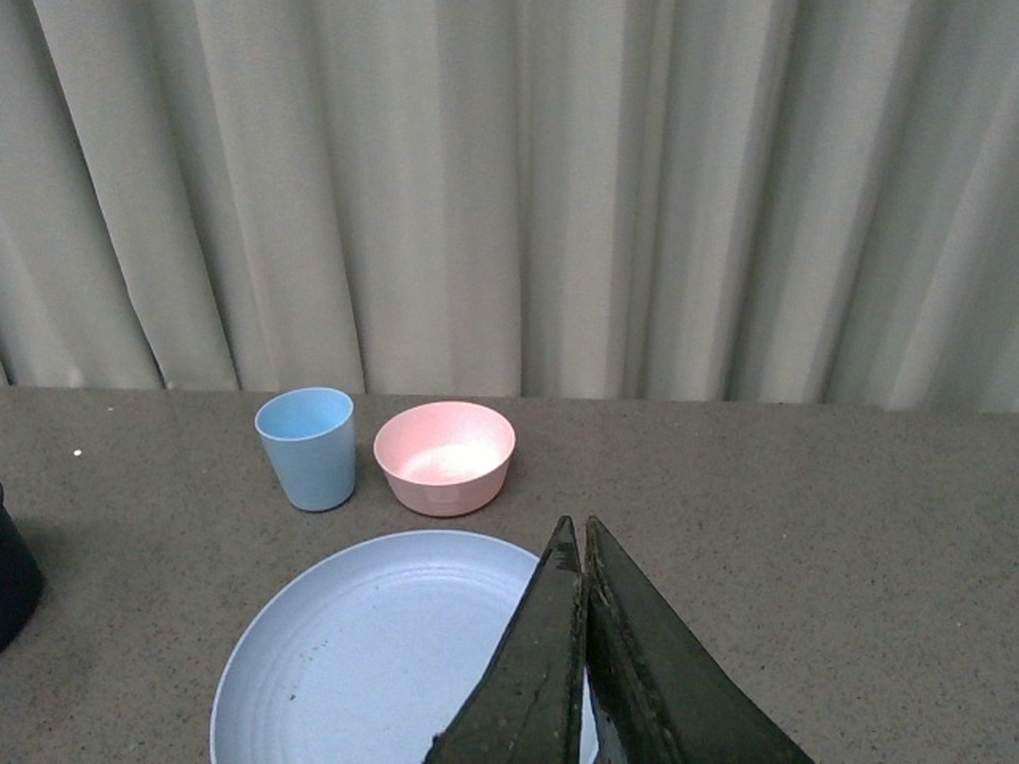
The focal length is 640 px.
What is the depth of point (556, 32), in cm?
52.8
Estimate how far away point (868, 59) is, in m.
0.51
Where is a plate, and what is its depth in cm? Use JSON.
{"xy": [362, 659], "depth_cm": 39.7}
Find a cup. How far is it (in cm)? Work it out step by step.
Location: (303, 468)
Edges: (304, 389), (304, 510)
Span in pixels = 510 - 389 = 121 px
Actual span: about 10.1 cm
Depth = focal length * actual span / span in pixels = 640 * 10.1 / 121 = 53.4 cm
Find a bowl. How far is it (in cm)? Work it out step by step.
Location: (443, 452)
Edges: (376, 459), (508, 459)
Span in pixels = 508 - 376 = 132 px
Actual span: about 11.2 cm
Depth = focal length * actual span / span in pixels = 640 * 11.2 / 132 = 54.3 cm
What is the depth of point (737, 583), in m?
0.46
